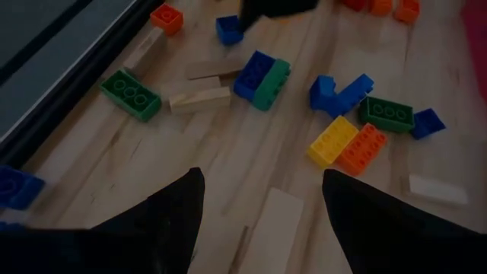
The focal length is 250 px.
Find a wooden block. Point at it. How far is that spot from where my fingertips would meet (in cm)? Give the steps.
Where the fingertips would meet: pixel (268, 182), depth ≈ 11.0 cm
Wooden block: pixel (270, 229), depth ≈ 26.2 cm
Forward = object depth - fingertip depth = 26.2 - 11.0 = 15.2 cm
Right of the fingertips ≈ 1.7 cm
Down from the fingertips ≈ 7.7 cm
Straight-line distance = √(forward² + right² + down²) = √(15.2² + 1.7² + 7.7²) = 17.1 cm
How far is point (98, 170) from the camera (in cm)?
26.4
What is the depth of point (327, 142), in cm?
29.1
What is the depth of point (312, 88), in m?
0.330
